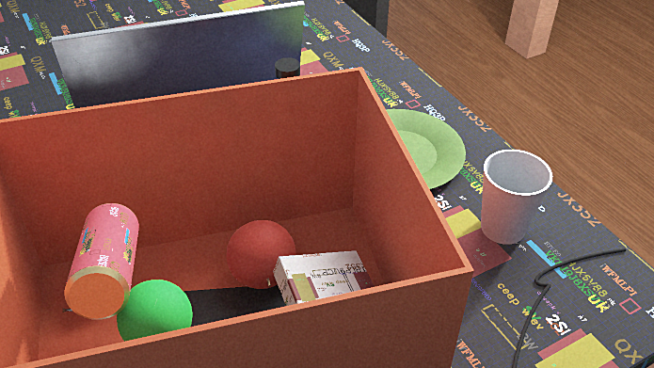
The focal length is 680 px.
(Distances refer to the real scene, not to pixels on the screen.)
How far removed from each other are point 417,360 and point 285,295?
0.527ft

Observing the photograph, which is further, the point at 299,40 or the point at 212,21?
the point at 299,40

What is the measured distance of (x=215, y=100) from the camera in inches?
28.47

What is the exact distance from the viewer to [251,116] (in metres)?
0.75

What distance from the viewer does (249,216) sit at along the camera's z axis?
85.6 centimetres

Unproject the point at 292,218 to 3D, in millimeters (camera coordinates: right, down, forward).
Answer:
(-45, 45, 880)

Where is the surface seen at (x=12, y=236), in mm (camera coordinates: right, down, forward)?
(-328, 55, 711)

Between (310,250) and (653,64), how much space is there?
214.0cm

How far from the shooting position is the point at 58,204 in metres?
0.76

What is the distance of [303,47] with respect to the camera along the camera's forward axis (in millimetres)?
1184

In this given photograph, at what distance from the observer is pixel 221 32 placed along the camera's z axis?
892 mm

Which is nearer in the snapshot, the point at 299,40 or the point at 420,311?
the point at 420,311

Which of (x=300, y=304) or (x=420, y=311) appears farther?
(x=420, y=311)

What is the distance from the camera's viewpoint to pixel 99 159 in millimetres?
735

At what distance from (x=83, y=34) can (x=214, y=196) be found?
10.19 inches

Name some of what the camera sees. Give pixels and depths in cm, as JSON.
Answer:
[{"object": "ball", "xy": [153, 311], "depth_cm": 59.1}, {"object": "laptop", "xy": [179, 54], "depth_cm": 90.3}, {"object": "cup", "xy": [507, 206], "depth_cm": 79.9}]

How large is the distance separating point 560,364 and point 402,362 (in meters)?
0.22

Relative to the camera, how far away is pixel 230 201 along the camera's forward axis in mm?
830
